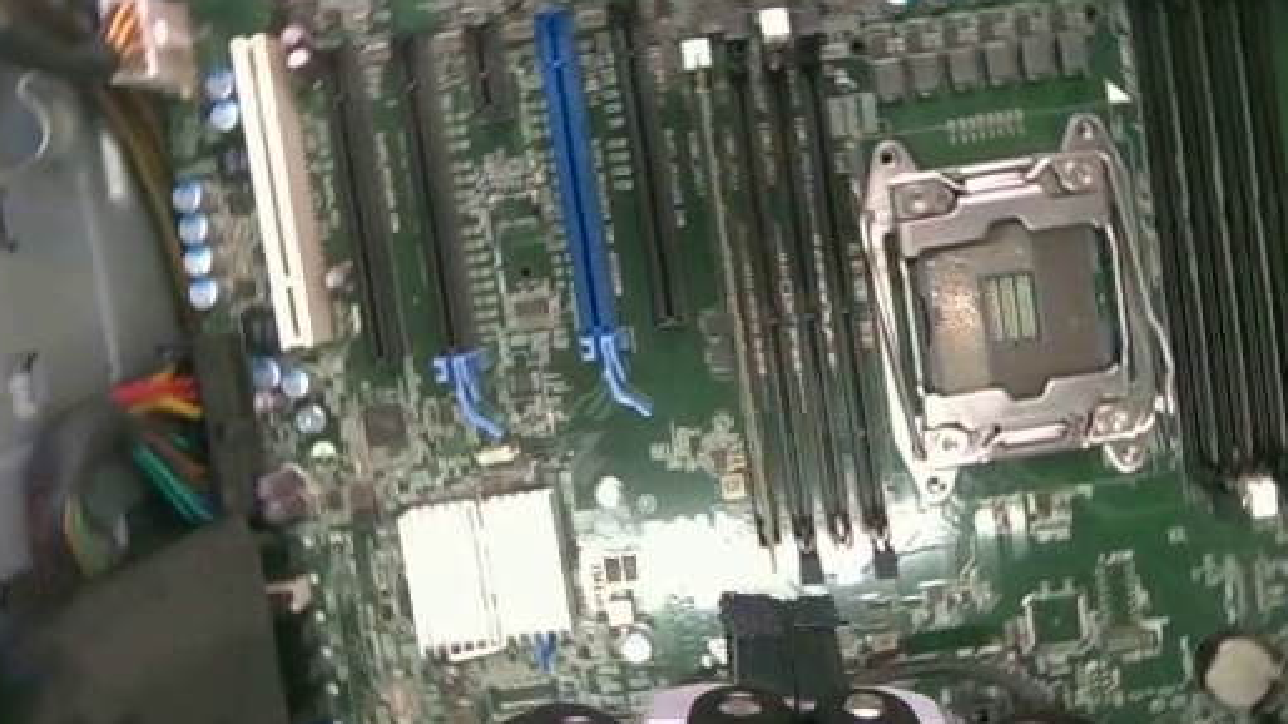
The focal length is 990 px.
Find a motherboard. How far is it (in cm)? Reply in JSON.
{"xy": [775, 201], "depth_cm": 28.0}
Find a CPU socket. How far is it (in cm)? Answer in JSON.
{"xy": [1021, 334], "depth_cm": 27.9}
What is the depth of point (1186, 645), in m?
0.286
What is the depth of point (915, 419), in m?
0.281
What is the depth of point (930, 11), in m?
0.277
